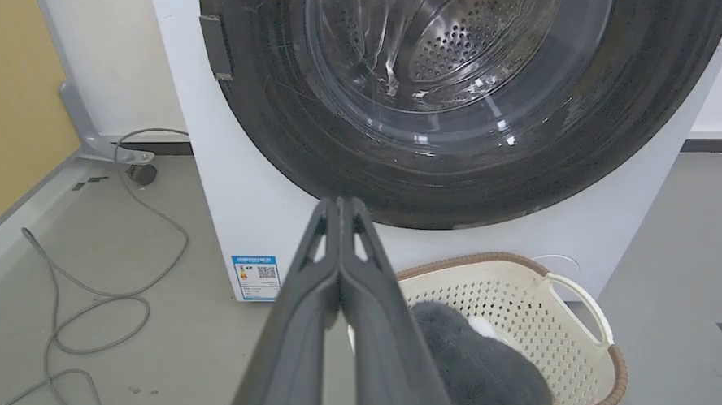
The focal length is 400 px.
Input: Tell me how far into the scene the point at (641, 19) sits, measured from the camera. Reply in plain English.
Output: Looks like 0.367 meters.
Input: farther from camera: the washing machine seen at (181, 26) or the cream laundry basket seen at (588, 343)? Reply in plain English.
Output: It's the cream laundry basket.
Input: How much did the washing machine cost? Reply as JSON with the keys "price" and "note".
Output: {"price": null, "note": "The photo can't show what it cost."}
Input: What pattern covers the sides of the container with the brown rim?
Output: Rows of small holes
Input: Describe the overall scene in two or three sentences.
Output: A white front-loading washing machine with a big dark-rimmed round door stands on a grey floor. In front of it is a cream basket holding dark fluffy fabric, with grey gripper fingers reaching in from the bottom of the view. A grey cable lies loosely curled on the floor to the left.
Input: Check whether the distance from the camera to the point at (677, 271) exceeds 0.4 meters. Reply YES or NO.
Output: YES
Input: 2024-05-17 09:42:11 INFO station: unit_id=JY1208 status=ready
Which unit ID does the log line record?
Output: JY1208
